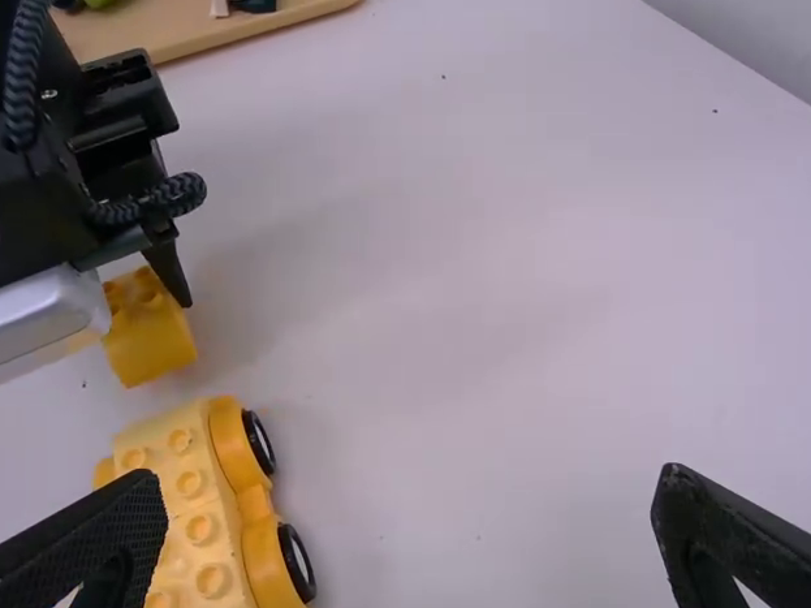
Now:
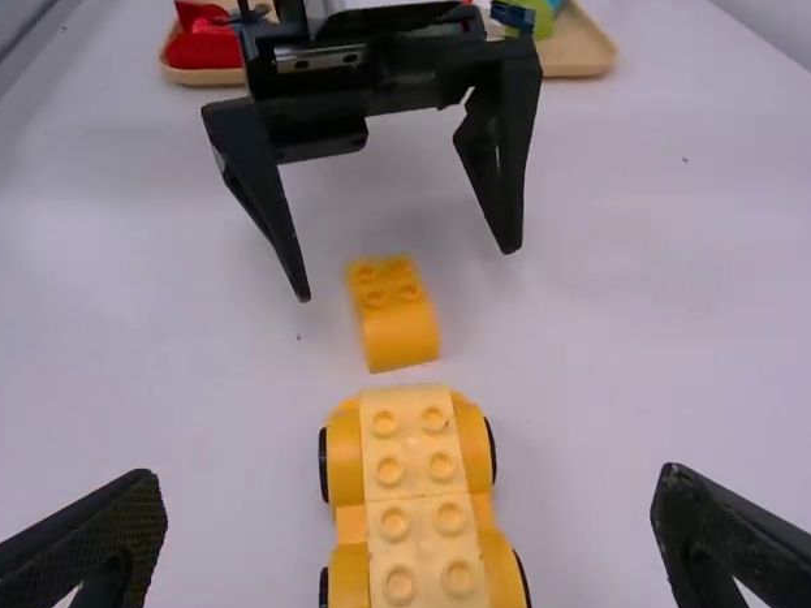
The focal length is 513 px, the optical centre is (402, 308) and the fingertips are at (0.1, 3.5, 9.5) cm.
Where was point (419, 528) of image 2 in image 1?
[174, 547]
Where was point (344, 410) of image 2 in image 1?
[107, 457]
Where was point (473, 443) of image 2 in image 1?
[232, 443]
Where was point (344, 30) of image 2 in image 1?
out of view
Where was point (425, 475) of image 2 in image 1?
[177, 496]
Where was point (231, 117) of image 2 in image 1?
out of view
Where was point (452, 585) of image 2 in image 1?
[204, 590]
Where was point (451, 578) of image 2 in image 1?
[203, 584]
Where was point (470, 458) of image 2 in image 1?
[232, 459]
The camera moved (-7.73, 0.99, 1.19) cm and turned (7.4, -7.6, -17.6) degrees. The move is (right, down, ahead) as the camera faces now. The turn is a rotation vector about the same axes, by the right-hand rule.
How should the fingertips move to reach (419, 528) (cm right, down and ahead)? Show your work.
Match in image 1: (174, 547)
Lens distortion: small
Corrected for the turn = (174, 547) rotated by (-7.4, 7.6, 17.6) degrees = (169, 542)
Disparity in x = 169 − 419 = -250 px
Pixels from centre = 169 − 402 = -233 px
Depth = (focal length × move right − pixels from centre × move ahead) / disparity = (513 × (-7.73) − (-233) × 1.19) / (-250) = (-3965.49 − (-277.27)) / (-250) = -3688.22 / (-250) = 14.8 cm
Right of the camera = (x − centre x) × depth / focal length = (419 − 402) × 14.8 / 513 = 0.5 cm
Down from the camera = (y − centre y) × depth / focal length = (528 − 308) × 14.8 / 513 = 6.3 cm
From the fingertips = (right, down, depth) − fingertips = (0.5, 6.3, 14.8) − (0.1, 3.5, 9.5) = (0.4, 2.8, 5.3) cm
Between the fingers? no
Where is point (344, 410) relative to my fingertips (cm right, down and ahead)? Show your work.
Match in image 1: (107, 457)
Lens distortion: small
Corrected for the turn = (107, 457) rotated by (-7.4, 7.6, 17.6) degrees = (144, 433)
Disparity in x = 144 − 344 = -200 px
Pixels from centre = 144 − 402 = -258 px
Depth = (focal length × move right − pixels from centre × move ahead) / disparity = (513 × (-7.73) − (-258) × 1.19) / (-200) = (-3965.49 − (-307.02)) / (-200) = -3658.47 / (-200) = 18.3 cm
Right of the camera = (x − centre x) × depth / focal length = (344 − 402) × 18.3 / 513 = -2.1 cm
Down from the camera = (y − centre y) × depth / focal length = (410 − 308) × 18.3 / 513 = 3.6 cm
From the fingertips = (right, down, depth) − fingertips = (-2.1, 3.6, 18.3) − (0.1, 3.5, 9.5) = (-2.2, 0.1, 8.8) cm
Between the fingers? no
